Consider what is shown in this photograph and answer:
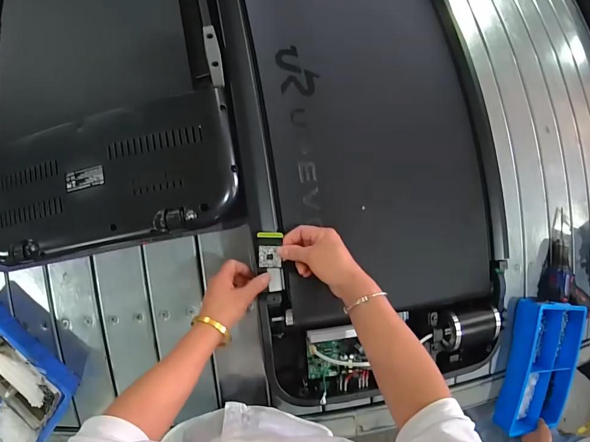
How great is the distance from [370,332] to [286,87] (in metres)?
0.401

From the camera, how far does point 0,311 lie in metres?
0.527

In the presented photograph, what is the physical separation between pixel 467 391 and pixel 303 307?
0.468m

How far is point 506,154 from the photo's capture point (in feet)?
2.430

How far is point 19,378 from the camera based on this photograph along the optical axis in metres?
0.470

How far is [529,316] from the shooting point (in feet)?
2.236

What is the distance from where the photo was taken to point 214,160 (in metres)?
0.553

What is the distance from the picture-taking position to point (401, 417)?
0.386 metres

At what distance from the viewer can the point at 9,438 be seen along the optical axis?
1.441 feet

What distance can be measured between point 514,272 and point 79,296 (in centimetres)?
91.4

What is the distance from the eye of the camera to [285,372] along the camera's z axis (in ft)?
2.176

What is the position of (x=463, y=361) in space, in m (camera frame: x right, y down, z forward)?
(0.358, 0.267, 0.670)

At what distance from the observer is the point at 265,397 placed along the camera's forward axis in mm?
652

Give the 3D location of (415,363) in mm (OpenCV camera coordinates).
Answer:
(148, 159, 399)

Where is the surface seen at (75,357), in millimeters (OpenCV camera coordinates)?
(-415, 256, 587)

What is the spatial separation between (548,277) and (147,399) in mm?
870
